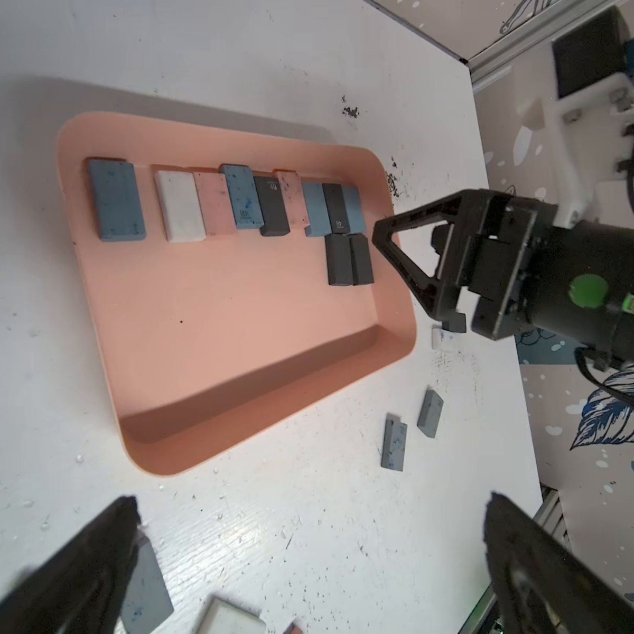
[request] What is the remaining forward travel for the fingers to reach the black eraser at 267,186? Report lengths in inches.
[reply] 9.4in
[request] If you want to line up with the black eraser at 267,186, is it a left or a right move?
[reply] left
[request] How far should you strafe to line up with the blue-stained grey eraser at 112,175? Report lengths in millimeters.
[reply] left 119mm
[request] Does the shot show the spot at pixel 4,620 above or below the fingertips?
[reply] below
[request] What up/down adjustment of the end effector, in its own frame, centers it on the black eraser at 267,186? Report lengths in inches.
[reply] up 1.6in
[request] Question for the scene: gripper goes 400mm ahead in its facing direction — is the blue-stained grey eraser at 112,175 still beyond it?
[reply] nope
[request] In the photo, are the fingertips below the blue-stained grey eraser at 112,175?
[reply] yep
